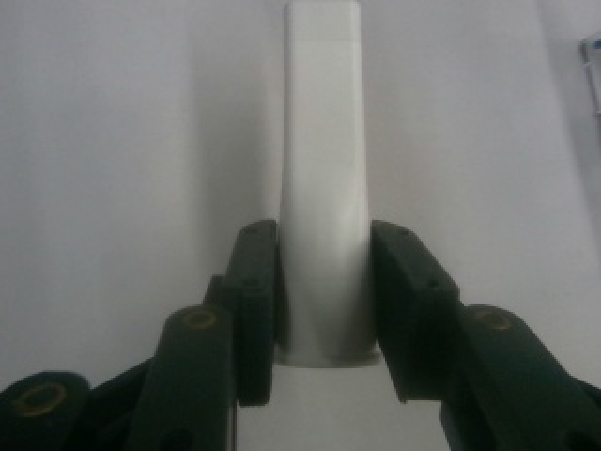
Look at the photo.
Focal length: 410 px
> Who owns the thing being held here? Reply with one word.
Unknown
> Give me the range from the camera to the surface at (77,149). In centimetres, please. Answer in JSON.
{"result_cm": 12.3}
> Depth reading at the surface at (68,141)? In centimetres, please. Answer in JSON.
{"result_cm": 12.3}
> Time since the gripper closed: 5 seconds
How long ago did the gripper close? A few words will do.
5 seconds ago
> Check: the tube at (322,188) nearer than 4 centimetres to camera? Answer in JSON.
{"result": false}
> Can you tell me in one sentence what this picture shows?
A dark two-fingered gripper is holding a smooth, white, elongated object above a plain pale surface.
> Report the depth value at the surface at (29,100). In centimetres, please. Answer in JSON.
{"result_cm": 12.0}
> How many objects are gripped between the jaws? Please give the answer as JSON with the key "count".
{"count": 1}
